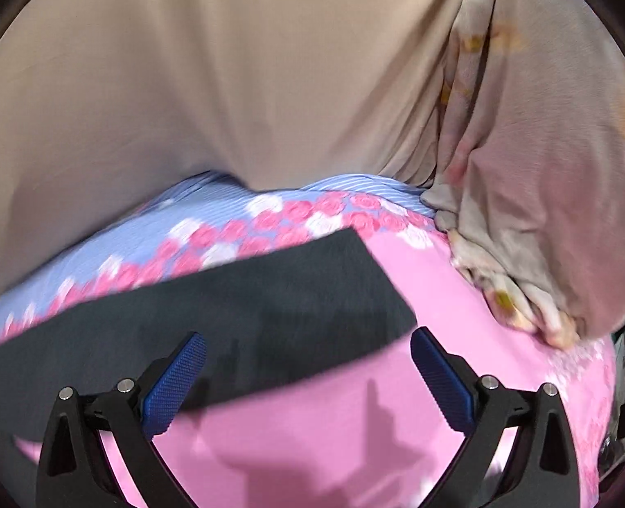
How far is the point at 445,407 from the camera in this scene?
0.071m

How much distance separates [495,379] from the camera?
0.206 ft

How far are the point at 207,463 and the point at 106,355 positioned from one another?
4.82 inches

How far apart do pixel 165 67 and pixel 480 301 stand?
1.140ft

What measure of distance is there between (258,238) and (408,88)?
0.228 metres

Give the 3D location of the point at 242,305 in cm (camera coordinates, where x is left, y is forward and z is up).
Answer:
(5.3, 18.2, -3.9)

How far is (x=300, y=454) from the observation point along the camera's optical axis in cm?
11.3

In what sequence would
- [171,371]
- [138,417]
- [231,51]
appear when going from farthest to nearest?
[231,51]
[171,371]
[138,417]

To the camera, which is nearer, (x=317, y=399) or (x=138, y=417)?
(x=138, y=417)

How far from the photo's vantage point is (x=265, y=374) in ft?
0.481

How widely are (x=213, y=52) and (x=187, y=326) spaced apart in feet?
0.736

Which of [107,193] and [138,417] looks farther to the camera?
[107,193]

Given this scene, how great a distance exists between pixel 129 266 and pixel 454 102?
39.9 centimetres

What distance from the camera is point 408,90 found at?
8.67 inches

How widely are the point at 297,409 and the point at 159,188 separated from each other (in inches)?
12.15

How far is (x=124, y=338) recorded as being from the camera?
6.18 inches

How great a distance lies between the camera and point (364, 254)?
212 mm

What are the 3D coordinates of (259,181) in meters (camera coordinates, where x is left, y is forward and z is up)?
(0.059, 0.268, 0.080)

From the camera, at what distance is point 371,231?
0.234 meters

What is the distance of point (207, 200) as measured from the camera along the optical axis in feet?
0.918

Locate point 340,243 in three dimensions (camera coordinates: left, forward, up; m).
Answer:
(-0.024, 0.222, 0.009)

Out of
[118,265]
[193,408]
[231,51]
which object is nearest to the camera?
[193,408]

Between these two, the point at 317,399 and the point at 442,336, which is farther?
the point at 442,336
